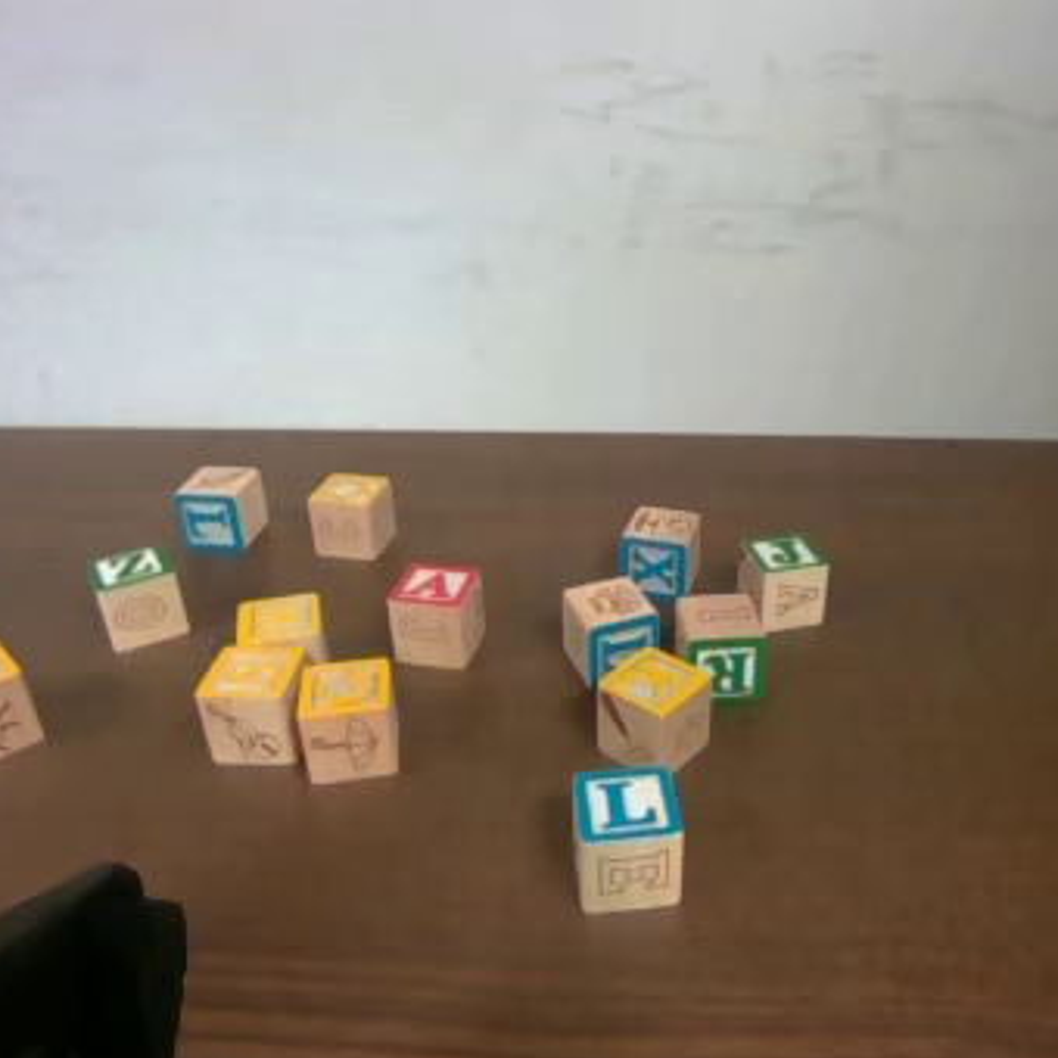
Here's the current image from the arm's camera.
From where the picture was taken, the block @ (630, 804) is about 12.0 inches away.
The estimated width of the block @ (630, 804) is 1.3 inches.
